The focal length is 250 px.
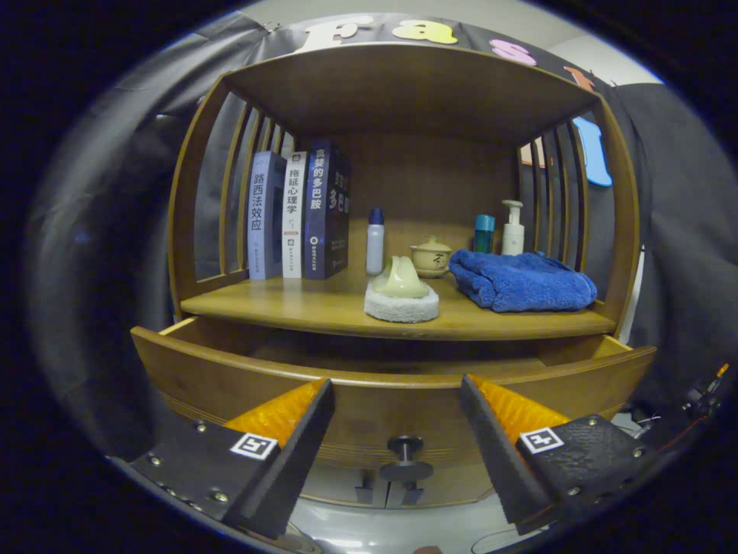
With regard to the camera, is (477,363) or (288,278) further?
(288,278)

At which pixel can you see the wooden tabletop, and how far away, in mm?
(330, 312), 255 mm

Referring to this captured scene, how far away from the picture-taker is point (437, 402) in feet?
0.458

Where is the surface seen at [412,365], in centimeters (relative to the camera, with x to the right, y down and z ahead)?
(6.2, 15.1, 34.8)

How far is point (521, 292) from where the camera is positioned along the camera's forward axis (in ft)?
0.787

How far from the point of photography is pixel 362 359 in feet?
1.203

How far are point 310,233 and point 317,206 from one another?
0.053 m

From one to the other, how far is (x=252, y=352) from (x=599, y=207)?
99.0cm

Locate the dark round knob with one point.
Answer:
(405, 445)

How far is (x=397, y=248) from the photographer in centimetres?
56.2

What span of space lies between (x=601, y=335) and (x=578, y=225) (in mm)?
195

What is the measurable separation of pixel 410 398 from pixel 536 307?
0.657 ft

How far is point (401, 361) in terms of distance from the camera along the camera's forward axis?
36.3 centimetres

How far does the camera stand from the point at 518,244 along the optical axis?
0.439 metres

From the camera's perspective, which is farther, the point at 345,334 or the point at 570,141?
the point at 570,141

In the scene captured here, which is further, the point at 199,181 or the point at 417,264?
the point at 199,181

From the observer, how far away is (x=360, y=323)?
0.226 meters

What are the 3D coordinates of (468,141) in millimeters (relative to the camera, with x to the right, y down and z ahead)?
(226, -378, 488)

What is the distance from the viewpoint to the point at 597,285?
0.555 metres
